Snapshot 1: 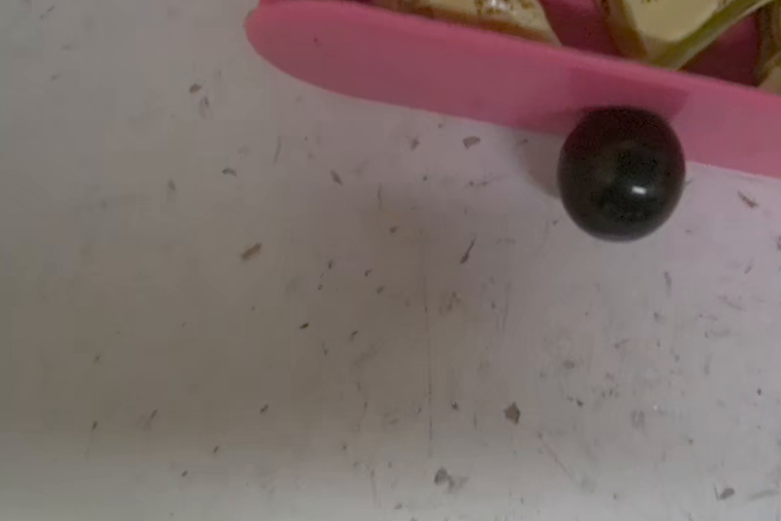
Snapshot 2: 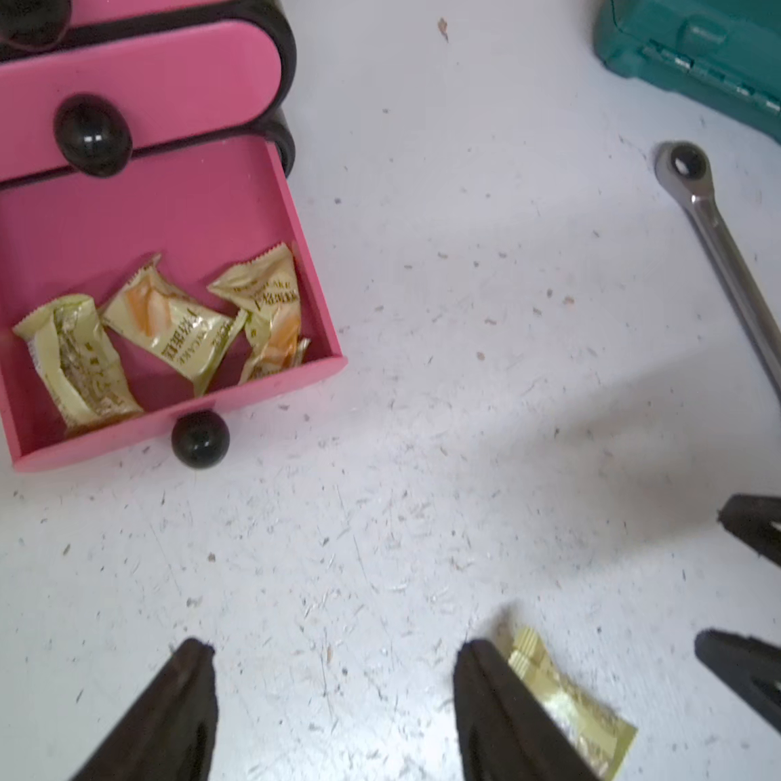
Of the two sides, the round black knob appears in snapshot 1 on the right.
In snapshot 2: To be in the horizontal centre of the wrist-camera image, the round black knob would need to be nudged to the right.
